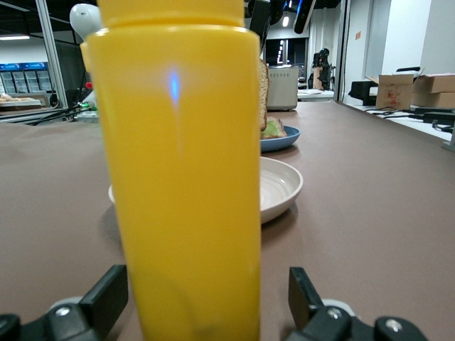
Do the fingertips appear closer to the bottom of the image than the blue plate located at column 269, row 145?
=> Yes.
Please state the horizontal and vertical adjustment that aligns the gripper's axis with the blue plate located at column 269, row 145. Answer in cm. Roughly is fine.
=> You'd move 8cm right and 7cm up.
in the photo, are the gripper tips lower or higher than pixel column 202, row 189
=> In the photo, the gripper tips appear lower than pixel column 202, row 189.
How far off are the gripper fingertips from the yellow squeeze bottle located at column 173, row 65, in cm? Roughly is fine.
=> 13cm away.
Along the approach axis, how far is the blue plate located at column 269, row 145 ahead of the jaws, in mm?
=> 324mm ahead.
